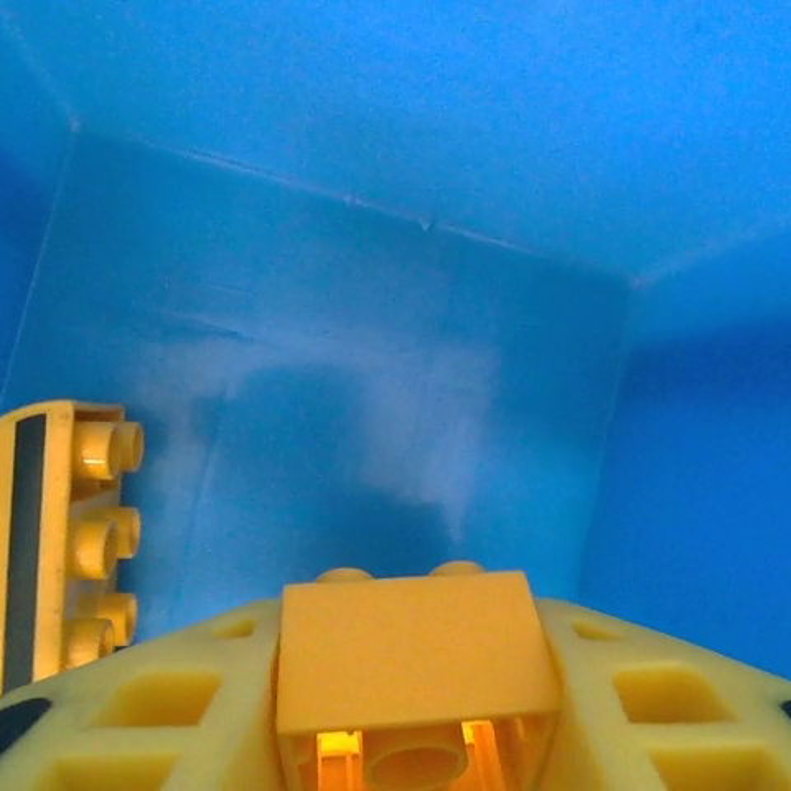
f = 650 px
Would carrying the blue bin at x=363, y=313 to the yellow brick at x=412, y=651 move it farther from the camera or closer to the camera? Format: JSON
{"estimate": "closer"}
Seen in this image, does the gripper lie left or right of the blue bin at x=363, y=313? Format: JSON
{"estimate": "right"}
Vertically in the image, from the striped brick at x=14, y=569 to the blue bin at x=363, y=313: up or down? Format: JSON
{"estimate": "up"}
